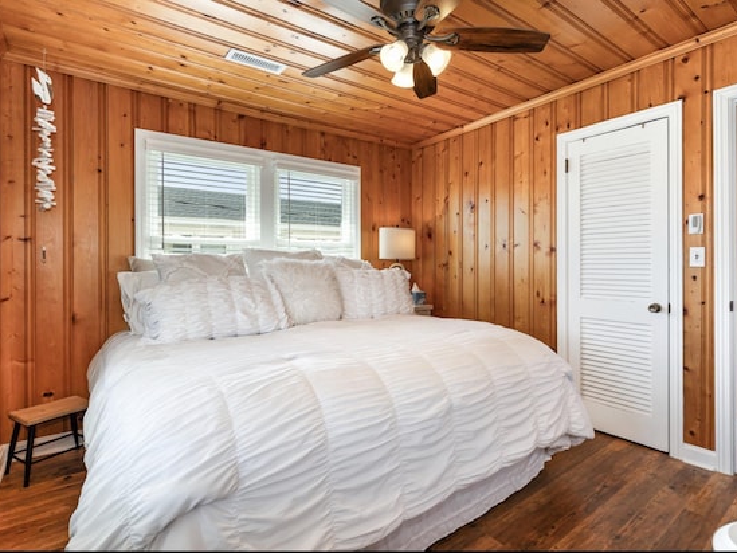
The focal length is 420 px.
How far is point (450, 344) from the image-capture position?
201 centimetres

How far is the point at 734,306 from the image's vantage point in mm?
2322

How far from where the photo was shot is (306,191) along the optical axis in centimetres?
382

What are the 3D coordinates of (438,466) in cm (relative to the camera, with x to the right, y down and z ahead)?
(26, 72, 159)

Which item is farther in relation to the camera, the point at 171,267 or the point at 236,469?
the point at 171,267

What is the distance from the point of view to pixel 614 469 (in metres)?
2.34

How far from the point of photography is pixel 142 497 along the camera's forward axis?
110cm

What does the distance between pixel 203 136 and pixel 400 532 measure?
3023 millimetres

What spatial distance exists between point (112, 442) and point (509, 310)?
297 centimetres

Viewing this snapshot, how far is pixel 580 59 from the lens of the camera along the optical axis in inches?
103

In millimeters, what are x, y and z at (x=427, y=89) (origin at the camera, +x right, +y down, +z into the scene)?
(294, -929, 2097)

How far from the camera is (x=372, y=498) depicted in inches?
55.1

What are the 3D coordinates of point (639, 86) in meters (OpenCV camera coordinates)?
(1.73, -1.21, 2.66)

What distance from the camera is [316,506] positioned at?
126cm

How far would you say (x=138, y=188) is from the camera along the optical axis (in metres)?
3.04

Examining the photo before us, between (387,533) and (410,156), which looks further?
(410,156)

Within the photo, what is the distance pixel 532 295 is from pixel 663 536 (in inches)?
116

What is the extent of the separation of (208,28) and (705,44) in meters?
2.78

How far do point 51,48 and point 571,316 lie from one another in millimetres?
3714

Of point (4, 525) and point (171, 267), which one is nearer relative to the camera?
point (4, 525)

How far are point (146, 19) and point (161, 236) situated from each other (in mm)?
1433

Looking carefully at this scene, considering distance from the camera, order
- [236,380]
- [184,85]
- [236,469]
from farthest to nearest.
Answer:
1. [184,85]
2. [236,380]
3. [236,469]

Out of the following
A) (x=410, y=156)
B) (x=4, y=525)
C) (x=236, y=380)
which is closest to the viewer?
(x=236, y=380)
